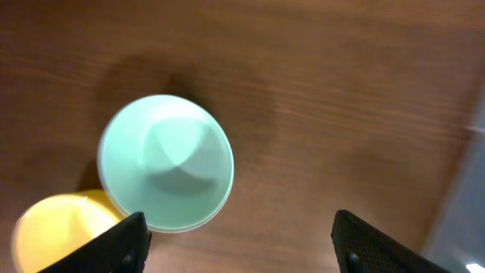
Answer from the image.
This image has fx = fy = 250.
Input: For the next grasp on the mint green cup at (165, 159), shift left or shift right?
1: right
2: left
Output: 2
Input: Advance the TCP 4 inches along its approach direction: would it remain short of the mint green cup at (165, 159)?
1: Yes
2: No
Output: 1
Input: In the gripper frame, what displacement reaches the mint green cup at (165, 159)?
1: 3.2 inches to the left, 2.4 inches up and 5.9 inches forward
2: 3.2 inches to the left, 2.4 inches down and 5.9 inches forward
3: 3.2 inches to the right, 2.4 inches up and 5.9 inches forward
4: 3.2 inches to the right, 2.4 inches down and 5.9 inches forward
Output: 2
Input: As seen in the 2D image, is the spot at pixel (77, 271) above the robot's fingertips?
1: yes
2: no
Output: 2
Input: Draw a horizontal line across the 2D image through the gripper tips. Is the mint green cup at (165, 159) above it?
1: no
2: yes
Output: 2
